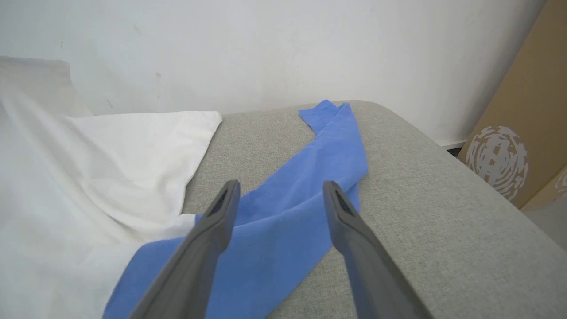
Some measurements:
**Question:** From the camera's point of view, is the cardboard box at pixel 518,133 more than 240 mm away?
**Answer:** yes

**Question:** Measure how far the cardboard box at pixel 518,133 and the pale round emblem at pixel 496,161 are from each other.
**Answer:** Close to 102 mm.

**Question:** the depth at the pale round emblem at pixel 496,161?
**Answer:** The camera is 620 mm from the pale round emblem at pixel 496,161.

